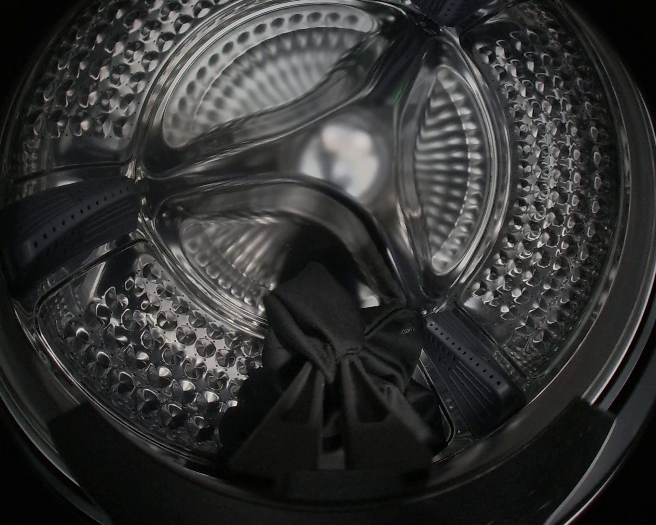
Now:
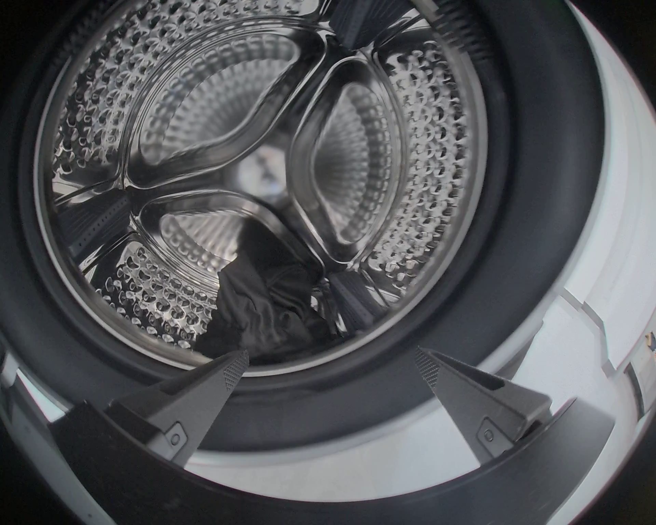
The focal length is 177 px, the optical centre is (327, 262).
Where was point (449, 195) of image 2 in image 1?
[577, 208]
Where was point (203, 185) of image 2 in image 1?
[249, 171]
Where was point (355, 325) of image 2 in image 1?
[477, 395]
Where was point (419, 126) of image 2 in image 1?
[526, 122]
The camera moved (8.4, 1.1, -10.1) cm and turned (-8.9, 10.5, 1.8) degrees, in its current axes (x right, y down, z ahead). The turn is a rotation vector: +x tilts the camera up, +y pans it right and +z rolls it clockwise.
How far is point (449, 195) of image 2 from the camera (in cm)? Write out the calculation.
Match in image 1: (577, 208)
Lens distortion: too large to triangulate
Depth by eye ≈ 21.0 cm
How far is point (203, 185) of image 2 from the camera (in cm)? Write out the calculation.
Match in image 1: (249, 171)
Lens distortion: too large to triangulate
Depth by eye ≈ 22.0 cm
